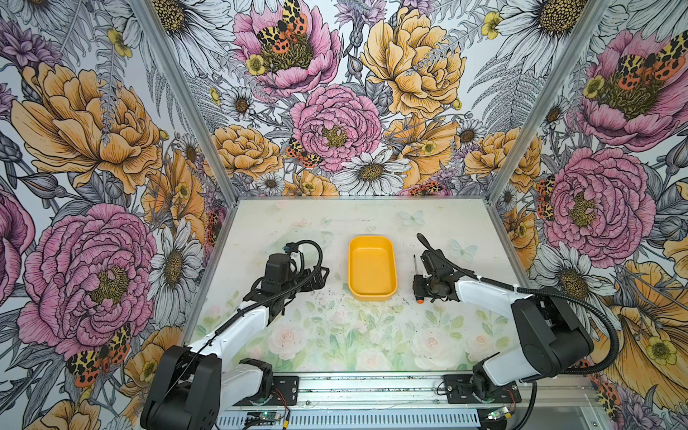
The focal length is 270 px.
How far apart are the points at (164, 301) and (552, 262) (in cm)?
124.7
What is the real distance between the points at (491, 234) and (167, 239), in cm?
118.8
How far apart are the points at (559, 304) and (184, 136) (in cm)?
112.5
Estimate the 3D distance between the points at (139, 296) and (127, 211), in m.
0.225
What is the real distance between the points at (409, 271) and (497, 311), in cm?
45.4
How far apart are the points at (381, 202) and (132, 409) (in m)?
1.064
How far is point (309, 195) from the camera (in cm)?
128.2
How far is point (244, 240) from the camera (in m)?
1.086
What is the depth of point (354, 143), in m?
1.066
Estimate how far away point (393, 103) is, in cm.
94.9
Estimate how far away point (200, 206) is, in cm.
102.5
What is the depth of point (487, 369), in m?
0.645
